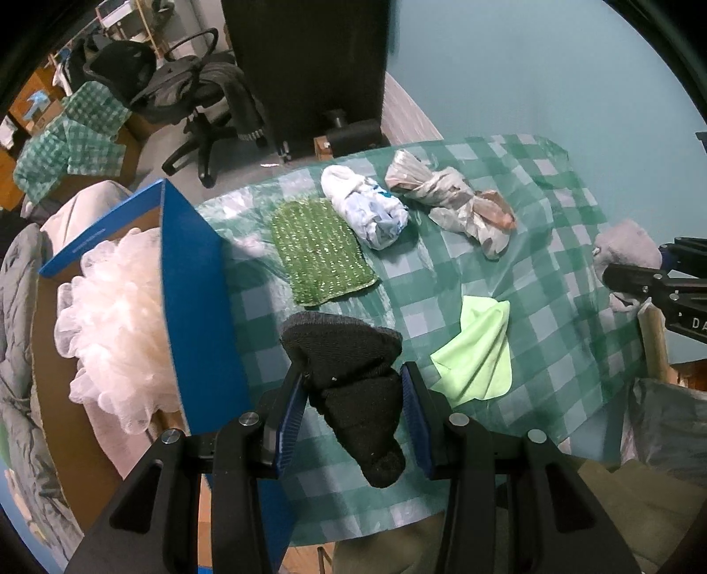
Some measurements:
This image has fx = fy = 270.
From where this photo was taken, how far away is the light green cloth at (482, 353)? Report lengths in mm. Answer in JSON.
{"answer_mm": 200}
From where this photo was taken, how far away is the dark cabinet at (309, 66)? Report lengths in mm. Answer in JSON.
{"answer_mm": 659}
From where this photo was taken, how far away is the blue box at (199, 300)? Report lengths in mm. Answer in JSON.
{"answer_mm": 183}
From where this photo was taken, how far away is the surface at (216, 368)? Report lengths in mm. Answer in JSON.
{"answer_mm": 178}
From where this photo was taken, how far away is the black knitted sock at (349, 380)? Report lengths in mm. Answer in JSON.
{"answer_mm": 104}
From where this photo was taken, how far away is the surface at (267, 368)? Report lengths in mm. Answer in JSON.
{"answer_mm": 229}
